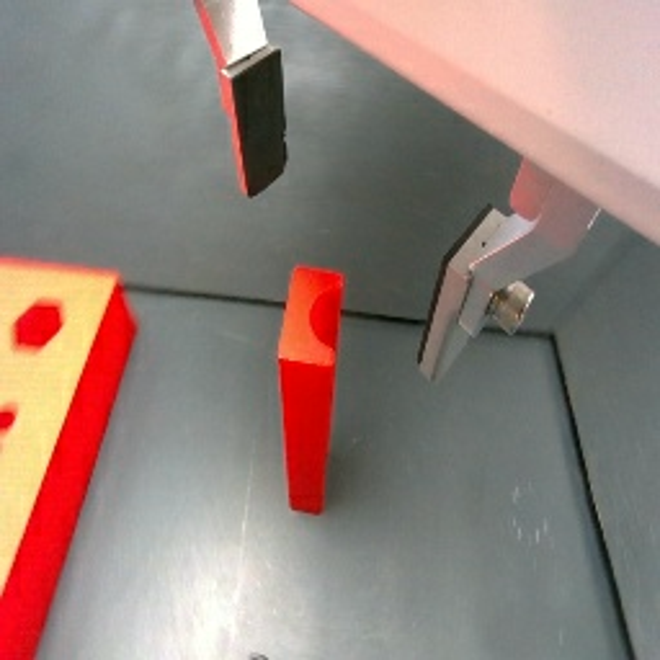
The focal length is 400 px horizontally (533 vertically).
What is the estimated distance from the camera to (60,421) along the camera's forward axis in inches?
10.06

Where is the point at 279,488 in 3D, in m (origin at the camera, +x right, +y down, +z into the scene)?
(-0.031, 0.087, 0.293)

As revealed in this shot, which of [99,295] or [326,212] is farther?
[326,212]

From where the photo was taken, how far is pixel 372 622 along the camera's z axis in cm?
25.6

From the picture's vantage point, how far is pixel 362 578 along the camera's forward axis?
0.879 ft

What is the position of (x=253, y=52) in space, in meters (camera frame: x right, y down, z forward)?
(-0.022, -0.066, 0.126)

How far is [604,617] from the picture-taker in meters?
0.262

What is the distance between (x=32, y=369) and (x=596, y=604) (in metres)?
0.398

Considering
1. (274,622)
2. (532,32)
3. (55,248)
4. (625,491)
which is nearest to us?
(532,32)

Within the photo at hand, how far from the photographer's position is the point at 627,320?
312 millimetres

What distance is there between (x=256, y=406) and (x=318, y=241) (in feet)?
0.383

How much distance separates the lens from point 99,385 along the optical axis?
0.967 feet

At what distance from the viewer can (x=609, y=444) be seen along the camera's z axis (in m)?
0.291

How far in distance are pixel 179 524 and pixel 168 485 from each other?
23 millimetres

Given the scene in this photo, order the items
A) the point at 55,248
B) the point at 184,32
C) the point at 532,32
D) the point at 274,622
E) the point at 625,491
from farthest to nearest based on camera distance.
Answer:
1. the point at 55,248
2. the point at 184,32
3. the point at 625,491
4. the point at 274,622
5. the point at 532,32

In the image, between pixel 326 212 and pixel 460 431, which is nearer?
pixel 460 431

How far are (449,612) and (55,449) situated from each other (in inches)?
10.38

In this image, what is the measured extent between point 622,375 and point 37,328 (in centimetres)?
44.4

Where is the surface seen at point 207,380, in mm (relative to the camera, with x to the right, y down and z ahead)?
(-94, 31, 330)

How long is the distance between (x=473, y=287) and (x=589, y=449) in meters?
0.259

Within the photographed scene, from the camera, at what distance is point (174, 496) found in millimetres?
287

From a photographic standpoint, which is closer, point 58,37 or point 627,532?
point 627,532

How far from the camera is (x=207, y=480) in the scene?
0.293 m
